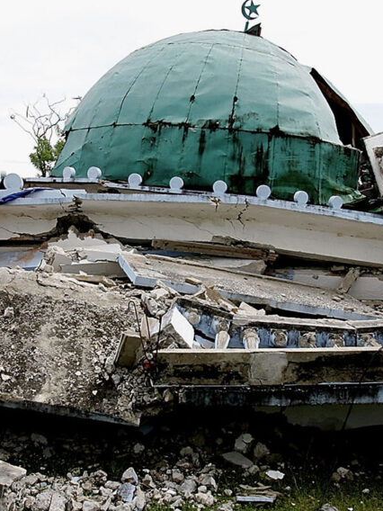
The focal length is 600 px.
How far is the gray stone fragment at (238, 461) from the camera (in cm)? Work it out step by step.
Edges: (223, 453), (253, 466)
True span ≈ 22.3 cm
Apparent span = √((253 − 223)² + (466 − 453)²) = 33 px
Distance = focal length × true span ÷ apparent span = 600 × 22.3 ÷ 33 = 405.5 cm
